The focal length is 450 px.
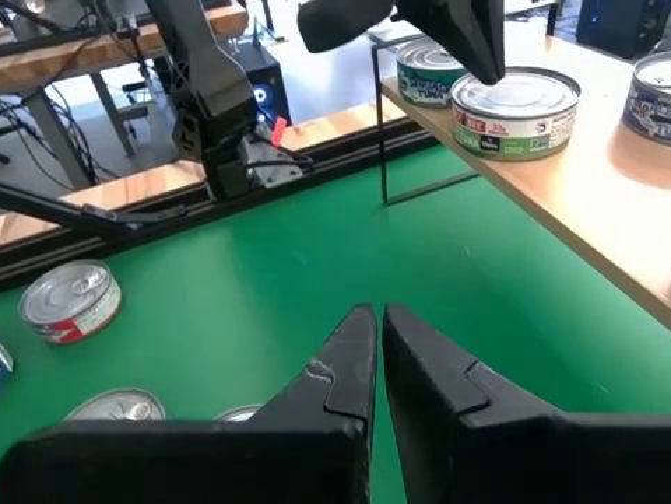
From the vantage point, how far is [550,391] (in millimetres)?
331

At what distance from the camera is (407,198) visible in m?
0.534

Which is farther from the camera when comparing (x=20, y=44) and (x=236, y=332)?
(x=20, y=44)

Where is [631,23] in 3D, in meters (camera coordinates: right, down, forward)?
(1.717, -1.326, 2.565)

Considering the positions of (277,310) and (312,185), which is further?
(312,185)

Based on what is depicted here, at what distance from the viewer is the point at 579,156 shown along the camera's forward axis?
29.7 cm

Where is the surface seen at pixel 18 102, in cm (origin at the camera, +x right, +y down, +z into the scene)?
(-88.5, -41.6, 126.8)

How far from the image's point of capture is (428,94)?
0.372 meters

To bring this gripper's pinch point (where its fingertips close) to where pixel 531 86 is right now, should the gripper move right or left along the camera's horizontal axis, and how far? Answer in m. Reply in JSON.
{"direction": "right", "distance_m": 0.125}

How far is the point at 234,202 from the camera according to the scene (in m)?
0.553

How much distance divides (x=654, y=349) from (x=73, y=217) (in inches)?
21.99

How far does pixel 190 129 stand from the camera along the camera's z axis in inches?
19.31

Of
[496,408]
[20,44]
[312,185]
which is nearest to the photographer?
[496,408]

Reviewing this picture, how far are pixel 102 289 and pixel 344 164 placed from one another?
314mm

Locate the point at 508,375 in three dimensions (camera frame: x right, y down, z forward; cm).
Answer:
(13.2, 9.5, 34.5)

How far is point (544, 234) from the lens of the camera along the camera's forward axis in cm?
46.0

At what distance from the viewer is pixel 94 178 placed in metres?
1.493

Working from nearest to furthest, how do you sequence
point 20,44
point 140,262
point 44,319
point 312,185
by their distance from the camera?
point 44,319, point 140,262, point 312,185, point 20,44

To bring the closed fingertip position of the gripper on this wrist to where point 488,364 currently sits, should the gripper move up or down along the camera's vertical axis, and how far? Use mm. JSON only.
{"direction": "down", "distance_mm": 71}

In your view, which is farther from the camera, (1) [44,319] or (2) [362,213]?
(2) [362,213]

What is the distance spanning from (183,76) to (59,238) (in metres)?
0.245

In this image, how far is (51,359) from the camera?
0.421m

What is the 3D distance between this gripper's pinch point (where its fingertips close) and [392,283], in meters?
0.328

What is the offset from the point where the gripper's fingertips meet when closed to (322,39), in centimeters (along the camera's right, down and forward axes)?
(-2.0, -13.5, 14.1)

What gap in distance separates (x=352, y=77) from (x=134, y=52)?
1.630 metres

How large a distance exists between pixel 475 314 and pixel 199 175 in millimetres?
420
